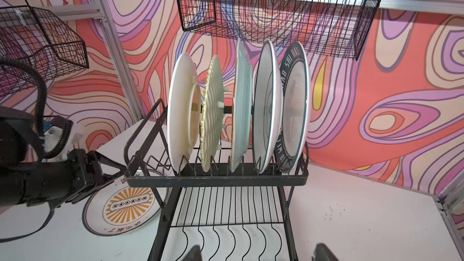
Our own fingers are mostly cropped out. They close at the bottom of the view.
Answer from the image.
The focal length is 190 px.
What's the sideways correction so the jaws line up with the dish rack at (224, 211)? -> Something like 7.5 cm left.
Is the yellow woven-look plate at (213, 94) left or right of the gripper, and by how much? -> 5.2 cm left or so.
How far in front of the end effector tip, along its axis, is the yellow woven-look plate at (213, 94)? -> Roughly 19.1 cm ahead of the tips.
In the wrist camera's image, what's the vertical gap between the yellow woven-look plate at (213, 94) and the gripper's pointing direction? -> Shift 3.5 cm up to line up.
